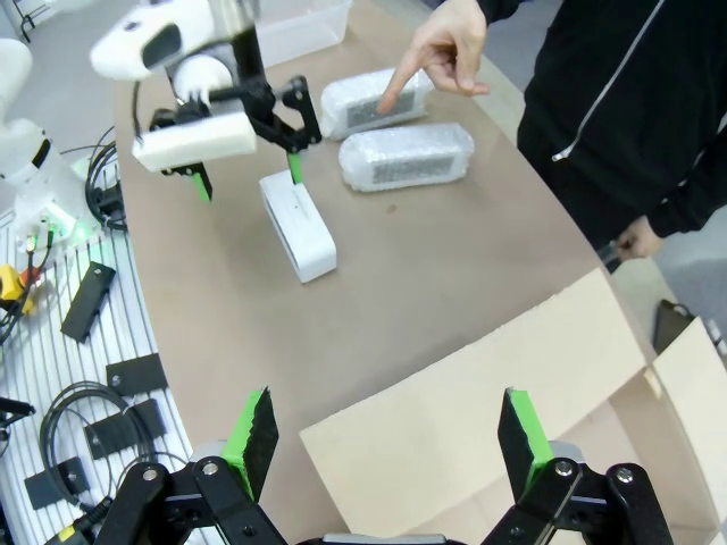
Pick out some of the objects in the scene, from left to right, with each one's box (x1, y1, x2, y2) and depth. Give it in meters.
- black rectangular plate: [25, 456, 90, 510]; 0.486 m
- black rectangular plate: [61, 261, 116, 343]; 0.639 m
- black rectangular plate: [84, 399, 166, 460]; 0.542 m
- black rectangular plate: [107, 353, 168, 396]; 0.585 m
- clear plastic bin: [258, 0, 353, 67]; 0.598 m
- white plastic box: [260, 170, 337, 283]; 0.453 m
- open cardboard box: [301, 284, 727, 545]; 0.318 m
- bubble-wrapped package: [320, 69, 434, 141]; 0.538 m
- bubble-wrapped package: [340, 124, 475, 192]; 0.499 m

